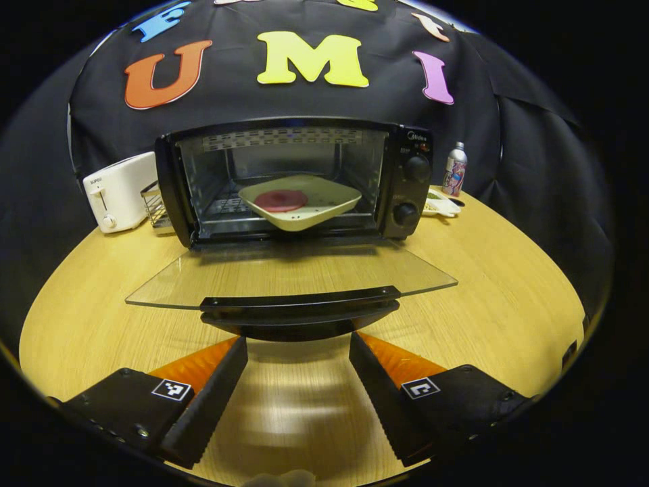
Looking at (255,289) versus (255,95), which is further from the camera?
(255,95)

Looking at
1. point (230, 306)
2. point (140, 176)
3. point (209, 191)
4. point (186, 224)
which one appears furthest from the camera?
point (140, 176)

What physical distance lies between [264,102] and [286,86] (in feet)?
0.275

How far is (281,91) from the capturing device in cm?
44.5

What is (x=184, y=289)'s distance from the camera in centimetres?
20.9

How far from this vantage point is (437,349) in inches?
6.47

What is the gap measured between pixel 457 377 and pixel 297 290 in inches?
7.21

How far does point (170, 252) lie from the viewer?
26.2cm

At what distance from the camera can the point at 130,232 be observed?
296 millimetres

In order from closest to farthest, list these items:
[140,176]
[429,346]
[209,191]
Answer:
[429,346] < [209,191] < [140,176]

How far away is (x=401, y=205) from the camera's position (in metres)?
0.258

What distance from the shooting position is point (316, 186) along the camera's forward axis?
1.034ft

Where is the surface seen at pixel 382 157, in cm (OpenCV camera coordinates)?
(7.1, -11.3, 23.0)

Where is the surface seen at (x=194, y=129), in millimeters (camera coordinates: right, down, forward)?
(-130, -137, 164)

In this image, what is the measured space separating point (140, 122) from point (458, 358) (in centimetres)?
85.9

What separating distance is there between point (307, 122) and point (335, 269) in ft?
0.620

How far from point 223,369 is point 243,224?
0.202 metres

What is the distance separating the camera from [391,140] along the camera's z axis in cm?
21.0

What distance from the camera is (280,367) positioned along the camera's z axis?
5.83 inches

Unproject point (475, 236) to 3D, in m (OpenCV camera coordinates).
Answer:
(0.297, -0.017, 0.347)

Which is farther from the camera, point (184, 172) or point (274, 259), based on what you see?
point (274, 259)

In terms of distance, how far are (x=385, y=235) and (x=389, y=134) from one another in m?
0.147
